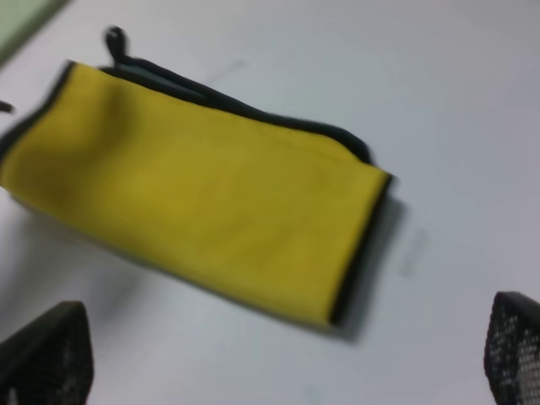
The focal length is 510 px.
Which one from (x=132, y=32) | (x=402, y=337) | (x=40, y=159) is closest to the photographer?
(x=402, y=337)

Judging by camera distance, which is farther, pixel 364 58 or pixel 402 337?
pixel 364 58

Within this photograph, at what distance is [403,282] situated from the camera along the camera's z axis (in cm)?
33.6

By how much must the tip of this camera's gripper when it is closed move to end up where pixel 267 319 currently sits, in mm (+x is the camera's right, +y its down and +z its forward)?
(-6, 44, 214)

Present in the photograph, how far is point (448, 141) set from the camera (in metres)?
0.381

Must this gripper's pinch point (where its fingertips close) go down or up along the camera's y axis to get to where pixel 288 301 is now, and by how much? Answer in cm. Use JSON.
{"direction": "down", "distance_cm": 3.1}

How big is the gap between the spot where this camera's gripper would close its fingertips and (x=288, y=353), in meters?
0.212

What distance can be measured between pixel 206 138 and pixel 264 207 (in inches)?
3.01

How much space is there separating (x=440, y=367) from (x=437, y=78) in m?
0.223

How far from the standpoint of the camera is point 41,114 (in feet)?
1.331

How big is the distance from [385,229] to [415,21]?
19.7 cm

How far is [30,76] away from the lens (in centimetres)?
44.4

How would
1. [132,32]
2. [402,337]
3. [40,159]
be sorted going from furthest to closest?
[132,32] > [40,159] > [402,337]

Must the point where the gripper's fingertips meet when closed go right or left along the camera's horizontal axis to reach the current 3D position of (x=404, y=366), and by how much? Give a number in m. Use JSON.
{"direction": "right", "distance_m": 0.079}

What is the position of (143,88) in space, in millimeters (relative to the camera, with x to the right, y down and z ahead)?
(-101, -95, 413)

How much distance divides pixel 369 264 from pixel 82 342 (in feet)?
0.835

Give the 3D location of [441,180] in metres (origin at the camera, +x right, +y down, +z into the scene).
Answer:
(0.124, -0.018, 0.367)

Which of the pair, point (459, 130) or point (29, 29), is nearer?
point (459, 130)

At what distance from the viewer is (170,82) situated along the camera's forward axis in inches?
16.90

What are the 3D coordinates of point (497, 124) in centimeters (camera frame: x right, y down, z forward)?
(17.1, -6.1, 38.4)

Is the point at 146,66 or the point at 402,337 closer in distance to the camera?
the point at 402,337

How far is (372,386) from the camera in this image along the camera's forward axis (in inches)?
12.19

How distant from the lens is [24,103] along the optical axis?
0.431 meters

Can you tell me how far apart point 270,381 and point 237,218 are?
0.360 ft

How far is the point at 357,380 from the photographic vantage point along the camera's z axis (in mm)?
312

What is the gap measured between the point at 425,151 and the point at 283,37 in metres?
0.159

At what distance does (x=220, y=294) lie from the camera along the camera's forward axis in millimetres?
344
